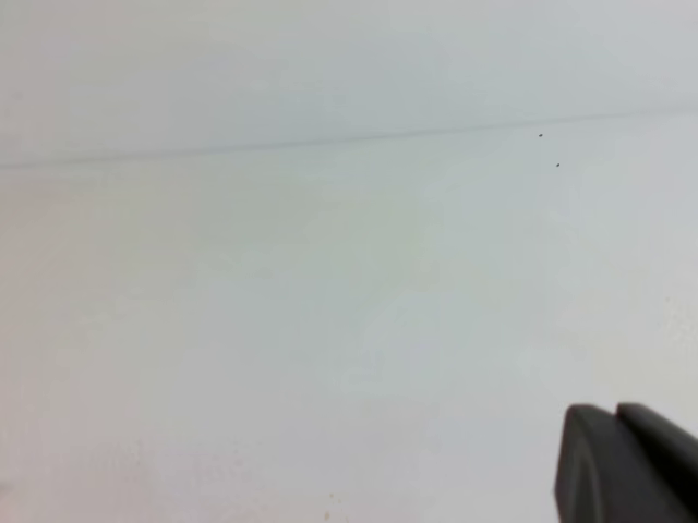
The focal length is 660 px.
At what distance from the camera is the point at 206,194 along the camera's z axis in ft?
1.626

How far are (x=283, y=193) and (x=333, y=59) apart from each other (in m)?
0.116

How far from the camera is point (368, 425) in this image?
314 mm

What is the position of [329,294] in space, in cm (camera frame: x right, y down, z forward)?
(-0.4, 0.8, 39.5)

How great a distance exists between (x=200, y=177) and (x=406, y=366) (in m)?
0.258

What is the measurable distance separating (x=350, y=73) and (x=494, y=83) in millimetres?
118

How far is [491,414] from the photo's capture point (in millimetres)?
319

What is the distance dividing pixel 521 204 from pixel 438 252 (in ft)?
0.292

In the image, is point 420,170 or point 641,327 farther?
point 420,170

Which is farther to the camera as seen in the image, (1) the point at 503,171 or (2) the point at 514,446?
(1) the point at 503,171

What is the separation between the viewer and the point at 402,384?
0.335m

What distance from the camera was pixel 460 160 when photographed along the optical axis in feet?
1.748

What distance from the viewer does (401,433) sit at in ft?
1.017

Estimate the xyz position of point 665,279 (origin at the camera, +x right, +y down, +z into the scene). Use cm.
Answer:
(19.7, -0.1, 40.2)

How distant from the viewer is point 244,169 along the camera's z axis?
52.7 cm

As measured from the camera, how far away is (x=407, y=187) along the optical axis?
49.9 centimetres

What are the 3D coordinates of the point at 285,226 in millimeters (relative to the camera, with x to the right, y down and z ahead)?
(-36, -38, 458)

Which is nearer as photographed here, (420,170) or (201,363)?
(201,363)

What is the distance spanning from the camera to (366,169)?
52.2cm

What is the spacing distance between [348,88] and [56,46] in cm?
22.0

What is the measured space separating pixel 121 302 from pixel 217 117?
0.676ft
